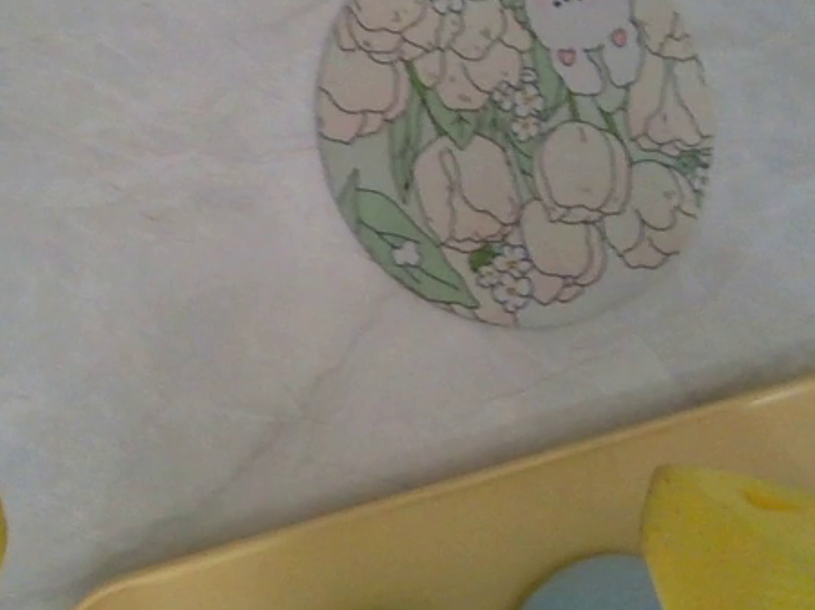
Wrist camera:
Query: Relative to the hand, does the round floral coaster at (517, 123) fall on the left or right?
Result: Right, as far as I can tell.
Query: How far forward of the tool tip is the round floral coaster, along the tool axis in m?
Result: 0.227 meters more.
